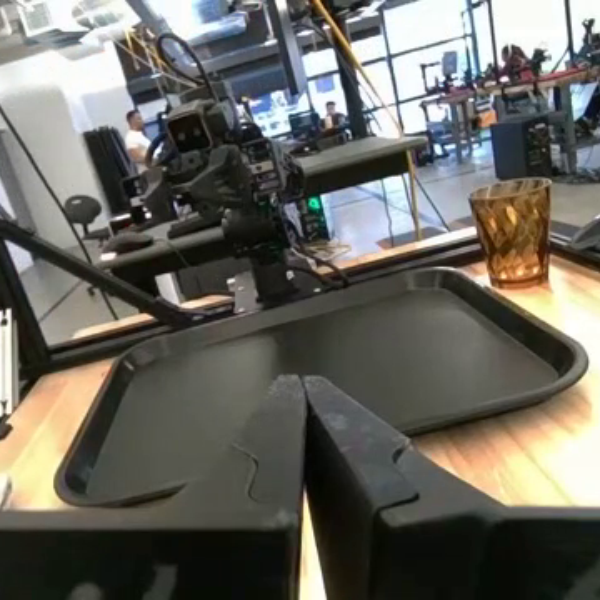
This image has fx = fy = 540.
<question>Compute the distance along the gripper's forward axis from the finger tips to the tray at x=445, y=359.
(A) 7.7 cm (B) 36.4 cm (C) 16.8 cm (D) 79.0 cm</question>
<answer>(B)</answer>
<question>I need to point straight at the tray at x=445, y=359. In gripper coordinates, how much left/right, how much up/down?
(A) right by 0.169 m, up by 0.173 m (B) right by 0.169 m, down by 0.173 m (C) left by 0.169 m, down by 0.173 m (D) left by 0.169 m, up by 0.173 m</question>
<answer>(B)</answer>
